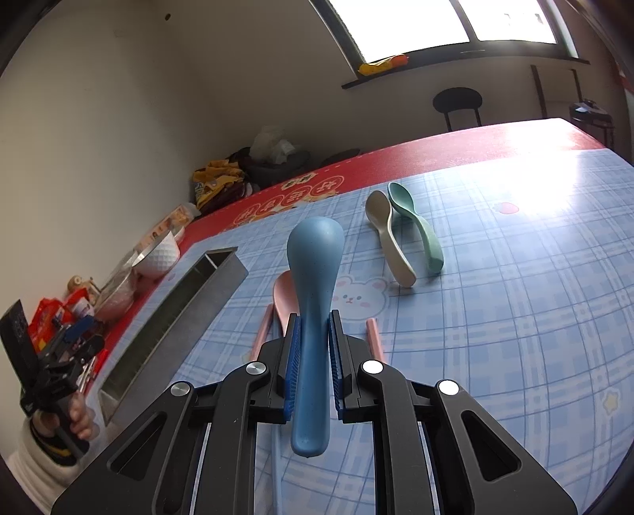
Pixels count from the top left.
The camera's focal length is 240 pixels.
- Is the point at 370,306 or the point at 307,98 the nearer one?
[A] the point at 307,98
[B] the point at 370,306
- [B] the point at 370,306
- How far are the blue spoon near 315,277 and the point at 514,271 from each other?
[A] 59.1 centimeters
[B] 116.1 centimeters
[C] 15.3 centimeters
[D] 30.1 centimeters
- [C] 15.3 centimeters
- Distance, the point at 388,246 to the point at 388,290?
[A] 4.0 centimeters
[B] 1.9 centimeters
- [A] 4.0 centimeters
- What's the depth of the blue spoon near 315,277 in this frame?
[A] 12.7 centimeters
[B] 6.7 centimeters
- [A] 12.7 centimeters
